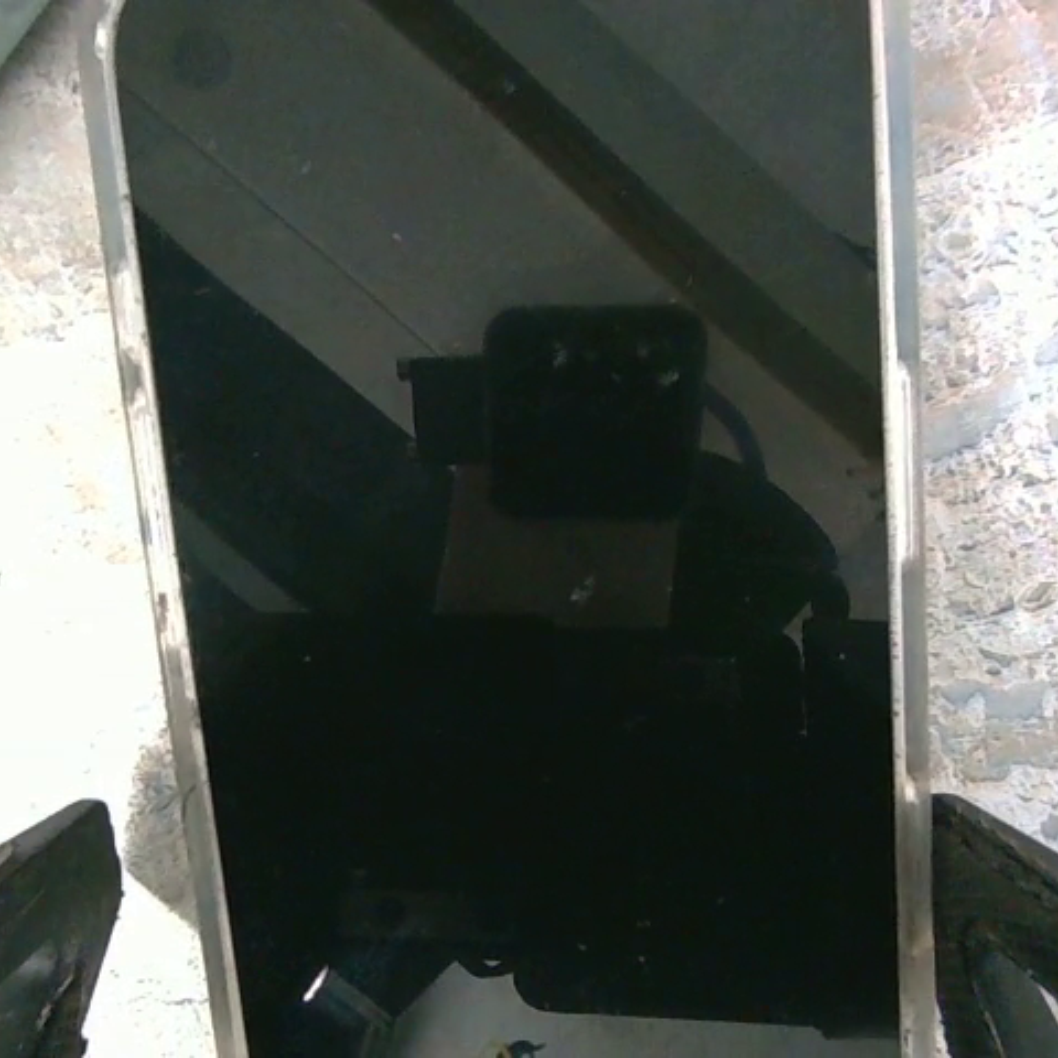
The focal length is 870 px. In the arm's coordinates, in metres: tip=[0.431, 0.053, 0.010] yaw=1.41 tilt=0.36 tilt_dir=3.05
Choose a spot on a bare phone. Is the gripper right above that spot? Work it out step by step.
Bare phone: pixel (510, 333)
Where the gripper would land: (514, 845)
Error right in the picture ≈ 0.000 m
Error up in the picture ≈ 0.055 m
Picture right, in the arm's axes = (cos(yaw), sin(yaw)) = (cos(1.41), sin(1.41)) = (0.160, 0.987)
Picture up, in the arm's axes = (-sin(yaw), cos(yaw)) = (-0.987, 0.160)
Move = error right × picture right + error up × picture up = 0.000 × (0.160, 0.987) + 0.055 × (-0.987, 0.160) = (-0.054, 0.009) m
Target = tip + move = (0.431, 0.053) + (-0.054, 0.009) = (0.377, 0.062) m
Length of the move = √((-0.054)² + 0.009²) = 0.055 m
Lined up (within 0.02 m)? 0.055 ≥ 0.02, so no
